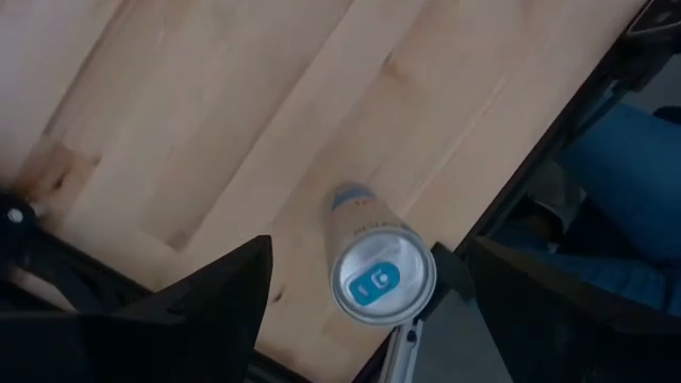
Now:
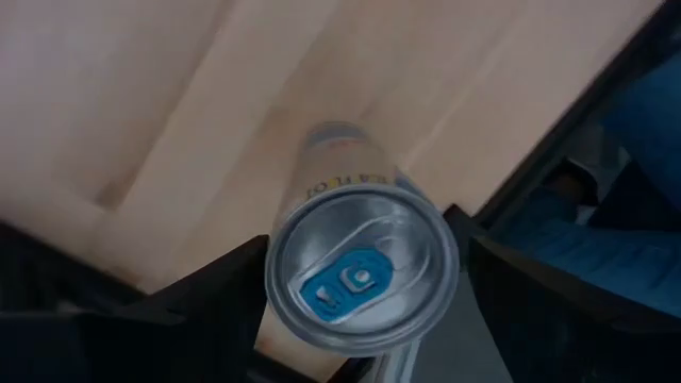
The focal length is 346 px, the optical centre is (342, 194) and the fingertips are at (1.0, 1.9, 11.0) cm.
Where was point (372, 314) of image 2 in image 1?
[391, 304]
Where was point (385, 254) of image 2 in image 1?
[396, 266]
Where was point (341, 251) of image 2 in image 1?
[371, 264]
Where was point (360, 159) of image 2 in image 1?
[375, 211]
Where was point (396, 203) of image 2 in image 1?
[401, 238]
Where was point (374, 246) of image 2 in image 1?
[389, 262]
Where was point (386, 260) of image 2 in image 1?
[396, 270]
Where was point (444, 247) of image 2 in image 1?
[428, 265]
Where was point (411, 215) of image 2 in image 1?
[410, 245]
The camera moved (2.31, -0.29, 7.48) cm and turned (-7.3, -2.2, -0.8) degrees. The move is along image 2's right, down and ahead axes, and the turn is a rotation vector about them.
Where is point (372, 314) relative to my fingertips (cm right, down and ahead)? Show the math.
Same point in image 1: (391, 304)
Lens distortion: small
Corrected for the turn = (391, 304) rotated by (7.3, 2.2, 0.8) degrees = (402, 258)
Disparity in y = 258 - 314 = -56 px
Pixels from centre = 258 - 194 = 64 px
Depth = (focal length * move down - pixels from centre * move ahead) / disparity = (346 * (-0.29) - 64 * 7.48) / (-56) = (-100.34 - 478.72) / (-56) = -579.06 / (-56) = 10.3 cm
Right of the camera = (x - centre x) * depth / focal length = (372 - 342) * 10.3 / 346 = 0.9 cm
Down from the camera = (y - centre y) * depth / focal length = (314 - 194) * 10.3 / 346 = 3.6 cm
From the fingertips = (right, down, depth) - fingertips = (0.9, 3.6, 10.3) - (1.0, 1.9, 11.0) = (-0.1, 1.7, -0.7) cm
Between the fingers? maybe
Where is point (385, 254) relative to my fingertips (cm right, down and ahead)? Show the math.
Same point in image 1: (396, 266)
Lens distortion: small
Corrected for the turn = (396, 266) rotated by (7.3, 2.2, 0.8) degrees = (408, 222)
Disparity in y = 222 - 254 = -32 px
Pixels from centre = 222 - 194 = 28 px
Depth = (focal length * move down - pixels from centre * move ahead) / disparity = (346 * (-0.29) - 28 * 7.48) / (-32) = (-100.34 - 209.44) / (-32) = -309.78 / (-32) = 9.7 cm
Right of the camera = (x - centre x) * depth / focal length = (385 - 342) * 9.7 / 346 = 1.2 cm
Down from the camera = (y - centre y) * depth / focal length = (254 - 194) * 9.7 / 346 = 1.7 cm
From the fingertips = (right, down, depth) - fingertips = (1.2, 1.7, 9.7) - (1.0, 1.9, 11.0) = (0.2, -0.2, -1.3) cm
Between the fingers? yes
